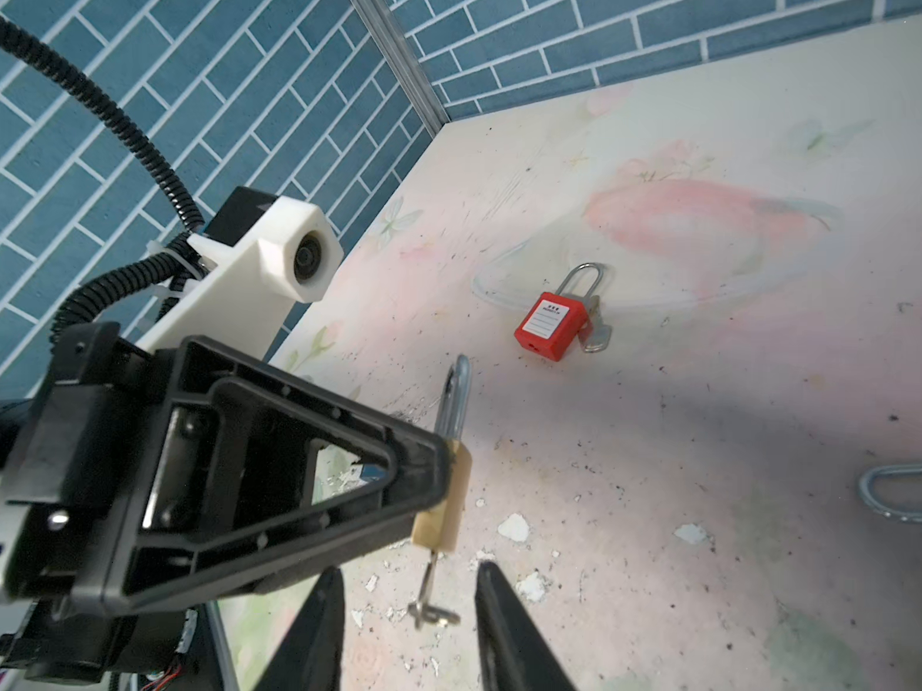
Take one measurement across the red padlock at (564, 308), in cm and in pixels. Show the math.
Actual size ~ 4.3 cm
Opposite edges: (549, 293), (587, 333)
Size in the image = sqrt((587 - 549)**2 + (333 - 293)**2) = 55 px
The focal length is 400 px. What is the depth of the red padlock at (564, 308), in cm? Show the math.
Depth = focal length * actual size / size in the image = 400 * 4.3 / 55 = 31.3 cm
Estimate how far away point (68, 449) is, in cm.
9.3
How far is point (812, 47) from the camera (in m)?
0.333
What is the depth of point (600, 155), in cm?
42.0
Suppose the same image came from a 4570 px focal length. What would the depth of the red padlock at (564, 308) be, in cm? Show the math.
Depth = focal length * actual size / size in the image = 4570 * 4.3 / 55 = 357.3 cm
